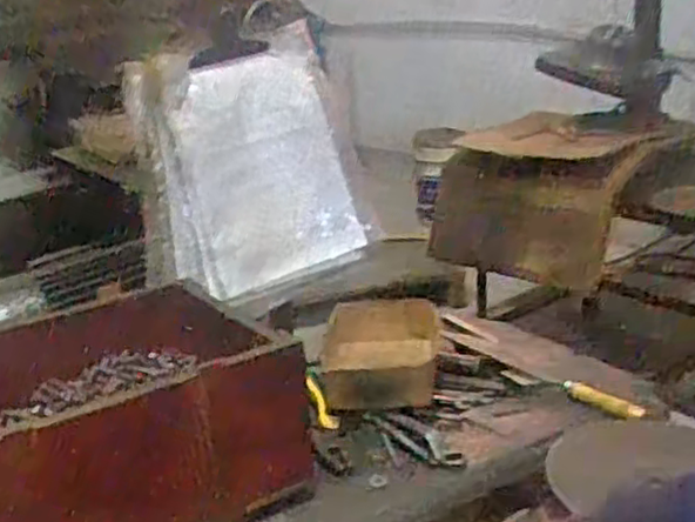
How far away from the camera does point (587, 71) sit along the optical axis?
97.36 inches

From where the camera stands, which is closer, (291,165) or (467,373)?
(467,373)

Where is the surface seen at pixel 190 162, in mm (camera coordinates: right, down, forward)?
(-194, -121, 1014)

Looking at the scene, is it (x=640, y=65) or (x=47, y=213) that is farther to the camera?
(x=640, y=65)

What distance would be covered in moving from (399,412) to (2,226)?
82.9 cm

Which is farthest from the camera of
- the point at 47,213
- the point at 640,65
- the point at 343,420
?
the point at 640,65

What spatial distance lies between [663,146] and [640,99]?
0.36 meters

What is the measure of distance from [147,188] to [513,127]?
199.0 centimetres

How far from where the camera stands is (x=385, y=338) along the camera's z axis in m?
1.07

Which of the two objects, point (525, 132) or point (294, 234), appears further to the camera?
point (525, 132)

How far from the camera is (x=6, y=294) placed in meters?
1.03

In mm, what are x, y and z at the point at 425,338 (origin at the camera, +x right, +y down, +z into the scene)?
(95, 97, 1072)

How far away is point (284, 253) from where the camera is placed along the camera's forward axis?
108.3 centimetres

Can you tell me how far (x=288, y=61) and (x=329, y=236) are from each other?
0.810 ft

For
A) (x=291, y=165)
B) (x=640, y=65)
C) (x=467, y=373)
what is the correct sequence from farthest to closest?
(x=640, y=65) > (x=291, y=165) > (x=467, y=373)

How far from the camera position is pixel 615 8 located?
7.956 feet

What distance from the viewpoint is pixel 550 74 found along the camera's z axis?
8.759 ft

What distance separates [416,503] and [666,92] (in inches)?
86.35

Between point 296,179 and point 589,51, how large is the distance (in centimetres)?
154.3

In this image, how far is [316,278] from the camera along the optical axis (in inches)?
43.56

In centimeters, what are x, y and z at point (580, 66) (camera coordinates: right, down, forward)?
(64.5, -54.7, 247.8)

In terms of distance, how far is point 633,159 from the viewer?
241.2 cm

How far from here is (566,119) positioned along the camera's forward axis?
2.62 metres
